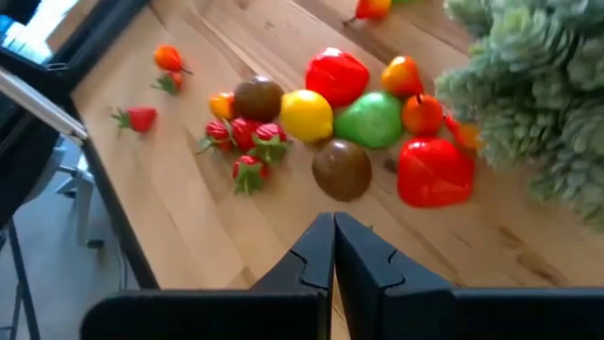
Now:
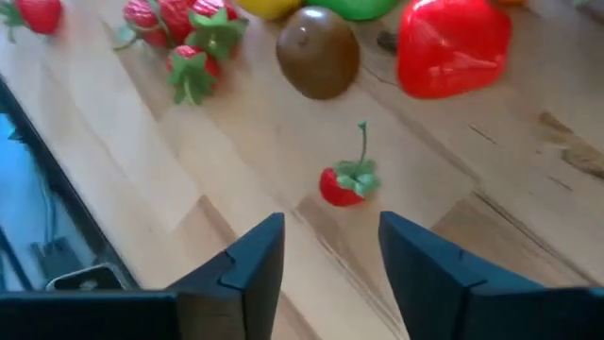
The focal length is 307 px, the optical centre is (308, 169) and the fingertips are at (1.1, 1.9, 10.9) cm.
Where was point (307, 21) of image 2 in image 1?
[336, 150]
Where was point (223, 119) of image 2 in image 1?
[267, 208]
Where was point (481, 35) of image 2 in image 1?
[454, 170]
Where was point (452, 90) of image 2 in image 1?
[436, 203]
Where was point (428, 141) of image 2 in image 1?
[420, 239]
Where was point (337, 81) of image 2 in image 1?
[354, 190]
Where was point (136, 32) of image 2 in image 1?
[211, 141]
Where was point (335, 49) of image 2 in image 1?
[354, 170]
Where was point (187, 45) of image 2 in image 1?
[248, 155]
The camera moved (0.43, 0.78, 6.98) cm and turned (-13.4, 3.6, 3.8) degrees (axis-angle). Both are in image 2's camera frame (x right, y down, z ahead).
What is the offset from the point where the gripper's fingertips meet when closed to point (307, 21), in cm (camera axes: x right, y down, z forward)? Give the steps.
Same point in image 1: (336, 150)
Lens distortion: small
Corrected for the turn = (336, 150) rotated by (13.4, -3.6, -3.8) degrees = (314, 74)
Disparity in y = 74 - 21 = 53 px
Pixels from centre = 74 - 169 = -95 px
Depth = (focal length × move down - pixels from centre × move ahead) / disparity = (307 × 0.78 - (-95) × 6.98) / 53 = (239.46 - (-663.1)) / 53 = 902.56 / 53 = 17.0 cm
Right of the camera = (x - centre x) × depth / focal length = (307 - 308) × 17.0 / 307 = -0.1 cm
Down from the camera = (y - centre y) × depth / focal length = (21 - 169) × 17.0 / 307 = -8.2 cm
Offset = (right, down, depth) - fingertips = (-0.1, -8.2, 17.0) - (1.1, 1.9, 10.9) = (-1.2, -10.1, 6.1) cm
Is that point where the fingertips would close? no
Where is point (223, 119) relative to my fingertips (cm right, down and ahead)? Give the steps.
Same point in image 1: (267, 208)
Lens distortion: small
Corrected for the turn = (267, 208) rotated by (13.4, -3.6, -3.8) degrees = (248, 139)
Disparity in x = 248 - 223 = 25 px
Pixels from centre = 248 - 308 = -60 px
Depth = (focal length × move right - pixels from centre × move ahead) / disparity = (307 × 0.43 - (-60) × 6.98) / 25 = (132.01 - (-418.8)) / 25 = 550.81 / 25 = 22.0 cm
Right of the camera = (x - centre x) × depth / focal length = (223 - 308) × 22.0 / 307 = -6.1 cm
Down from the camera = (y - centre y) × depth / focal length = (119 - 169) × 22.0 / 307 = -3.6 cm
Offset = (right, down, depth) - fingertips = (-6.1, -3.6, 22.0) - (1.1, 1.9, 10.9) = (-7.2, -5.5, 11.1) cm
Is that point where the fingertips would close? no
